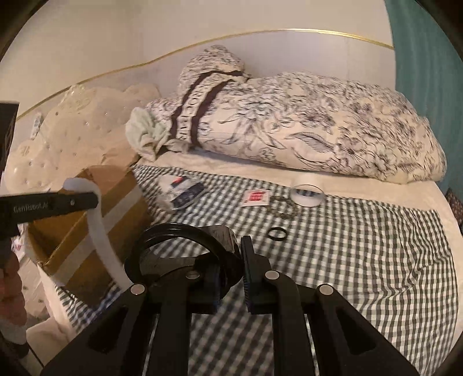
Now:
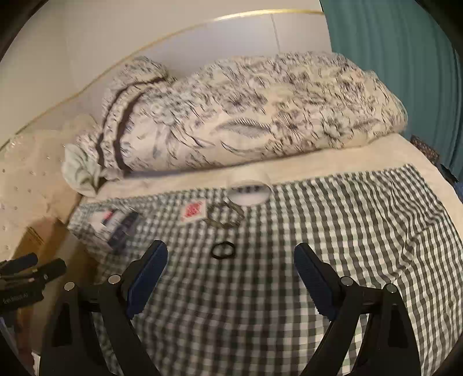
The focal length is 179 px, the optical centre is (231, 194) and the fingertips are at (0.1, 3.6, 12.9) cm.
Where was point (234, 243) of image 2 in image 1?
[287, 231]
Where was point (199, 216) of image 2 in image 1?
[261, 203]
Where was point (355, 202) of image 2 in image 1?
[384, 226]
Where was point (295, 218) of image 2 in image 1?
[337, 225]
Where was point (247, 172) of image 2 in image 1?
[308, 179]
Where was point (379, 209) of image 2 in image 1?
[400, 237]
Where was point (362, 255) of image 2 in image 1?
[379, 267]
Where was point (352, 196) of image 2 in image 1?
[383, 221]
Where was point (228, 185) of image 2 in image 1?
[292, 185]
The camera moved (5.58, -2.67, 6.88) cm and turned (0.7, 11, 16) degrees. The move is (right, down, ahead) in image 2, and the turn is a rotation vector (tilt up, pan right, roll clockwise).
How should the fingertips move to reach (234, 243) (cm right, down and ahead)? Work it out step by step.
Match in image 1: (287, 231)
Lens distortion: too large to triangulate
Estimated depth: about 27.8 cm
Right of the camera: about 0.5 cm
Down from the camera: about 8.0 cm
From the fingertips = (right, down, depth) - fingertips = (0.5, 8.0, 27.8) - (0.1, 3.6, 12.9) = (0.4, 4.4, 14.9) cm
Between the fingers? no
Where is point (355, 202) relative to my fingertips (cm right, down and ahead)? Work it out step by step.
Match in image 1: (384, 226)
Lens distortion: too large to triangulate
Estimated depth: about 25.2 cm
Right of the camera: about 21.3 cm
Down from the camera: about 1.5 cm
From the fingertips = (right, down, depth) - fingertips = (21.3, 1.5, 25.2) - (0.1, 3.6, 12.9) = (21.2, -2.1, 12.3) cm
Between the fingers? no
